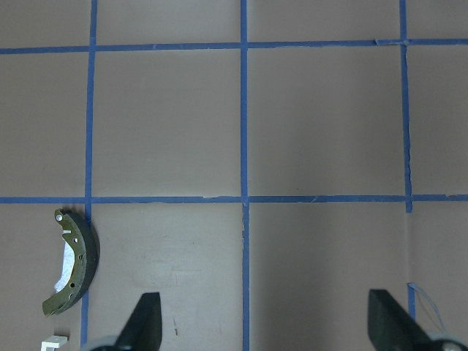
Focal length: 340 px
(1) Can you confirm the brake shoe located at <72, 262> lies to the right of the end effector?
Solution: No
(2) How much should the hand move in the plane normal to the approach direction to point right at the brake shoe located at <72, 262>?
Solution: Left by 25.5 centimetres, then down by 10.6 centimetres
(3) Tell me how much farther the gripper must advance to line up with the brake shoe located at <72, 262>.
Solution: Around 32.5 centimetres
